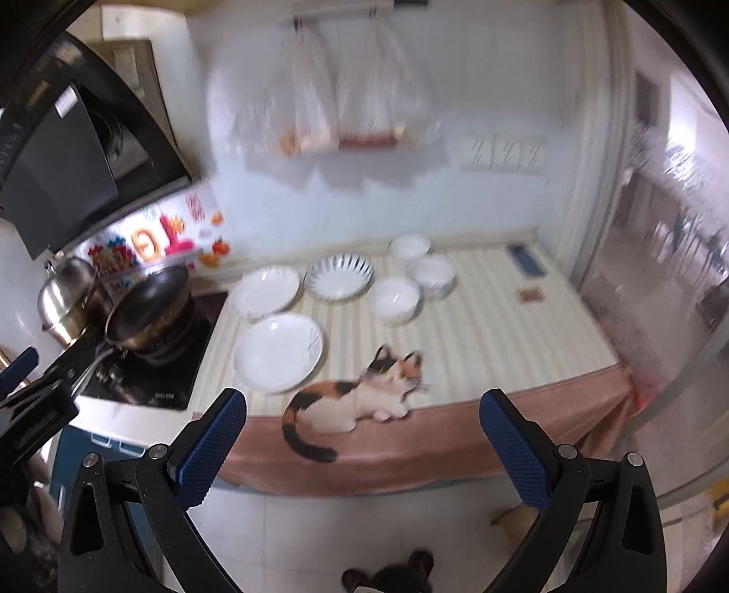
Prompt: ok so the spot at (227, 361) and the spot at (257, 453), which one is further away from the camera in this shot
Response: The spot at (227, 361).

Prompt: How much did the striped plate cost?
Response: The photo can't show what the striped plate cost.

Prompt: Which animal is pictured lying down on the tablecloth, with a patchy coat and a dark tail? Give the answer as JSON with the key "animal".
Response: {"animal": "cat"}

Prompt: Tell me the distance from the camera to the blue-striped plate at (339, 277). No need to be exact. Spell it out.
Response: Seventy-four centimetres.

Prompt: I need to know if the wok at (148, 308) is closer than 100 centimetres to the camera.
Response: Yes.

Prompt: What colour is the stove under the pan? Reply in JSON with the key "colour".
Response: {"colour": "black"}

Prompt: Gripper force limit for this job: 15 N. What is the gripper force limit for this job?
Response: The gripper force limit is 15 N.

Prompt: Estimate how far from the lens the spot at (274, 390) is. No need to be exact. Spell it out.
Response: Fifty-two centimetres.

